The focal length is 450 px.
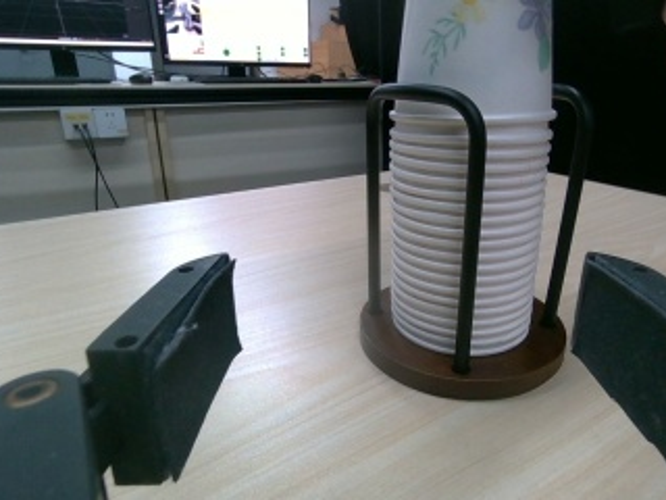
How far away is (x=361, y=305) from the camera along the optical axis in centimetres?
28.1

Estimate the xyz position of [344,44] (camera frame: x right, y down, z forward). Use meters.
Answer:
(0.057, -0.973, 2.140)

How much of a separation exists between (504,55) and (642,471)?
0.532ft

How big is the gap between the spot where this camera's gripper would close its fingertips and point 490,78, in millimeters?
101

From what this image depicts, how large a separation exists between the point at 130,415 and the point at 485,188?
0.503 feet

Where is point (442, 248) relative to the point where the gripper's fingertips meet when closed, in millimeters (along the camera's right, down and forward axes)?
(31, -8, 80)

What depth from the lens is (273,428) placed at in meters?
0.186

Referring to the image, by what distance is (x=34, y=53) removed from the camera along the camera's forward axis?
195.9cm

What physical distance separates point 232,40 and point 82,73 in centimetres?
57.2

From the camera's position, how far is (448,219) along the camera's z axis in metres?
0.187

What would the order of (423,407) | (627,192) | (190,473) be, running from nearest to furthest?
(190,473)
(423,407)
(627,192)

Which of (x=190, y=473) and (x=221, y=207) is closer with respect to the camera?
(x=190, y=473)

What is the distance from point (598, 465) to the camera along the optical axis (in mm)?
161

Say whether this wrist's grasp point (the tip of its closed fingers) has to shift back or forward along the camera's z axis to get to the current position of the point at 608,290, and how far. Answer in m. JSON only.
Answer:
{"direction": "back", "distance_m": 0.028}

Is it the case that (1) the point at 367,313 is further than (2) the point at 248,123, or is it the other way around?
(2) the point at 248,123

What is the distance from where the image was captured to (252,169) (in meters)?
1.707

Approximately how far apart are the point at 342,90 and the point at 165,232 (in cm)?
144.1

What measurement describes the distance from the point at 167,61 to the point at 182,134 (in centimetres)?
41.8

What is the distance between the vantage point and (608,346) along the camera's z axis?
3.33 inches

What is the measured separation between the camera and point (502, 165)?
17.5cm

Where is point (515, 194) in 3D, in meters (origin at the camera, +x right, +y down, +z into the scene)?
(0.075, -0.023, 0.181)

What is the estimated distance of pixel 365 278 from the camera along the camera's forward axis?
0.317 metres

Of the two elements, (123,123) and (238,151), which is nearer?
(123,123)

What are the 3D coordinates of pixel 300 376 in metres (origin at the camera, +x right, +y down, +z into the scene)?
(-0.015, 0.060, 0.216)

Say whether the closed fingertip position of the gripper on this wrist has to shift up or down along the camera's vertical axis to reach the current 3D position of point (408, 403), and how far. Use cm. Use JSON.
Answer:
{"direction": "down", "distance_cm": 6.0}

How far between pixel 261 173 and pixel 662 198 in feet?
4.641

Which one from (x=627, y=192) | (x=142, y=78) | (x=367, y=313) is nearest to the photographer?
(x=367, y=313)
